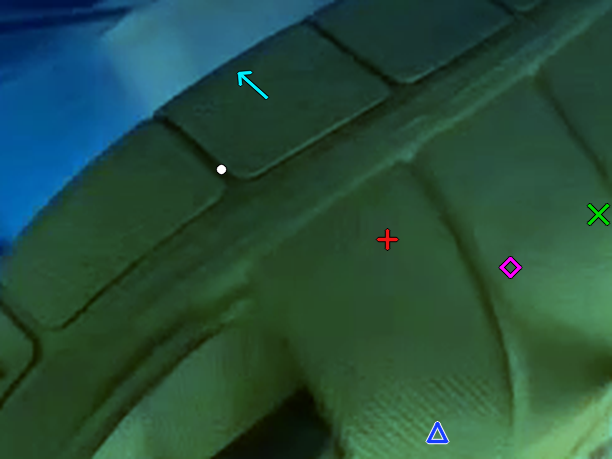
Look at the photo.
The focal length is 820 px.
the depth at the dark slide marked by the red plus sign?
0.094 metres.

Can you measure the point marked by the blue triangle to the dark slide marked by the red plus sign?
0.023 metres.

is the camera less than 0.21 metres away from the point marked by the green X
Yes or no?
Yes.

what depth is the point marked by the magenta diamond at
0.094 metres.

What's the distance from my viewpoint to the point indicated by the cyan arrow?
0.109 metres.

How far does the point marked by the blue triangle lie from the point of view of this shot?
0.091 metres.

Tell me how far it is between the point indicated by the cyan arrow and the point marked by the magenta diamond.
0.043 metres.

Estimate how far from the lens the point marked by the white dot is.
0.101 metres.

